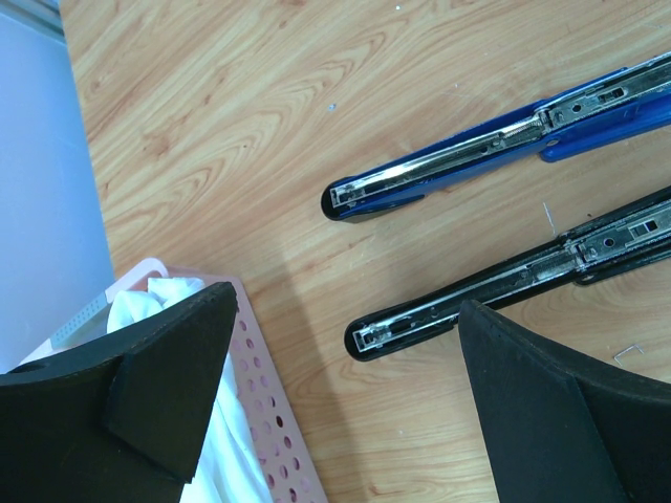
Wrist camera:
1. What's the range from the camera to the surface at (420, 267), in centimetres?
~27 cm.
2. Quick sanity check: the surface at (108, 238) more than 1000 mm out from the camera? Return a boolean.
False
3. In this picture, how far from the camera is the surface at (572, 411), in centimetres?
~8 cm.
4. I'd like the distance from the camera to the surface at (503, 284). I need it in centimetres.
~22 cm.
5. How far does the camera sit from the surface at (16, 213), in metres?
~0.40 m.
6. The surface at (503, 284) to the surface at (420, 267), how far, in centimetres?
~6 cm.
